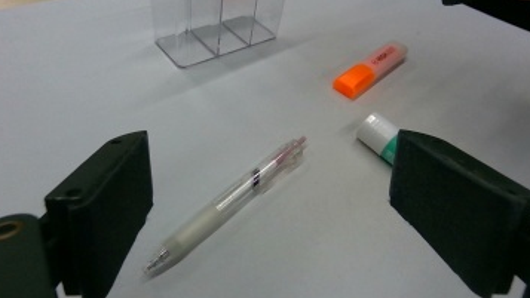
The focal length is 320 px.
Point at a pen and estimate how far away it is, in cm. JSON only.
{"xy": [254, 183], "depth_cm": 22.6}
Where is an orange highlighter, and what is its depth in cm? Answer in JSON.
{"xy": [365, 73], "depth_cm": 32.1}
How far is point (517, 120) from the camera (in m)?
0.32
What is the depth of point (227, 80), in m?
0.31
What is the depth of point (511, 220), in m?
0.06
